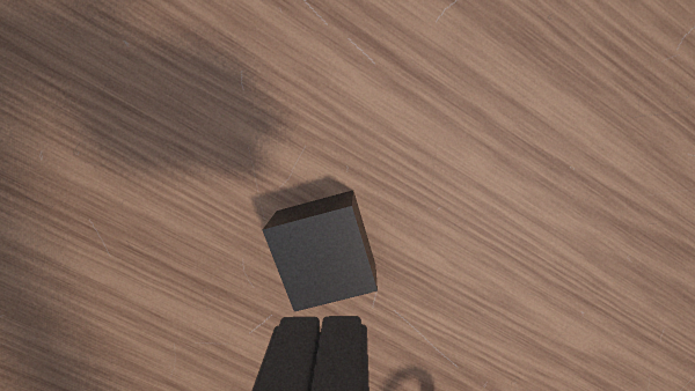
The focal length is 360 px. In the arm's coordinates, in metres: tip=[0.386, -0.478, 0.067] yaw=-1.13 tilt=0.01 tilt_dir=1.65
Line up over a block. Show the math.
Block: pixel (322, 251)
Where the gripper would land: (342, 230)
Offset right in the image ≈ -0.011 m
Offset up in the image ≈ -0.012 m
Image right, in the arm's axes = (cos(yaw), sin(yaw)) = (cos(-1.13), sin(-1.13)) = (0.427, -0.904)
Image up, in the arm's axes = (-sin(yaw), cos(yaw)) = (0.904, 0.427)
Move = offset right × image right + offset up × image up = -0.011 × (0.427, -0.904) + (-0.012) × (0.904, 0.427) = (-0.016, 0.005) m
New position = tip + move = (0.386, -0.478) + (-0.016, 0.005) = (0.370, -0.473) m
Length of the move = √((-0.016)² + 0.005²) = 0.017 m
Lined up to begin with (within 0.02 m)? 0.017 < 0.02, so yes
